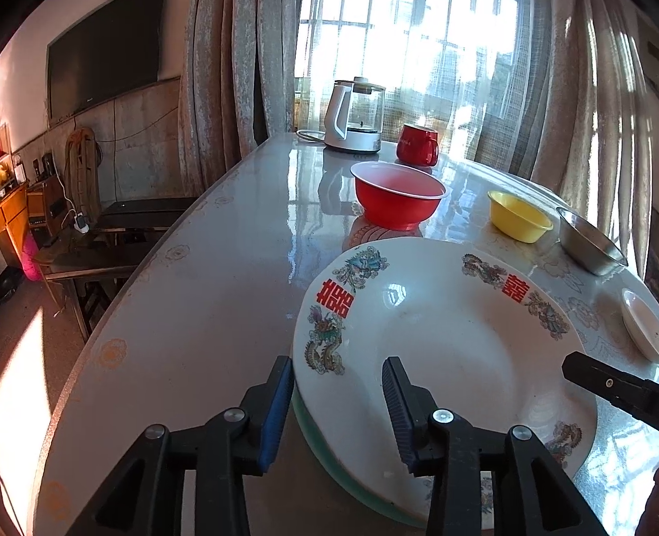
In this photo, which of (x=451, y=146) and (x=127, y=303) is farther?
(x=451, y=146)

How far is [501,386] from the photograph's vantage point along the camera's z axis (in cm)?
13.5

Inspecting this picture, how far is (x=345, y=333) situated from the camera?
0.14 m

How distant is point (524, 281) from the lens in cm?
17.8

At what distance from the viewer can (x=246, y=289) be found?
0.21m

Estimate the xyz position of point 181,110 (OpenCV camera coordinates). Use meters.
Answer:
(-0.609, -0.662, 0.867)

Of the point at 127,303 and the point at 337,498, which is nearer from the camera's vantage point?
the point at 337,498

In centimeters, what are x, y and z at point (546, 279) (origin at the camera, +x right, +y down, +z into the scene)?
(26.7, 0.8, 25.9)

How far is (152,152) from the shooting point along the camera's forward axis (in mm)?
1045

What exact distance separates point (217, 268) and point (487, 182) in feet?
2.05

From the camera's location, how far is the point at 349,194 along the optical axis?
375mm

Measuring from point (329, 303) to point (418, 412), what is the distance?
0.08 m

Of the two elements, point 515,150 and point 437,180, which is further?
point 515,150

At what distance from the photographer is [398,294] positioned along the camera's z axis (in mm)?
180

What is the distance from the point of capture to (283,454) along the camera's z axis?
4.43 inches

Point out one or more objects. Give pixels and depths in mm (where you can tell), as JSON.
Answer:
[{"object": "table", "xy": [196, 301], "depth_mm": 191}, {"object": "red mug", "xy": [416, 144], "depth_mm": 518}, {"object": "red bowl", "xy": [399, 196], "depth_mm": 254}, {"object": "small white dish", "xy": [645, 325]}, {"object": "glass kettle", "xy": [354, 115]}, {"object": "yellow bowl", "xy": [519, 215]}]

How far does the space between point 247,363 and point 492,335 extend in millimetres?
168

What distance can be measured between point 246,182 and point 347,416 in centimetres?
37.4
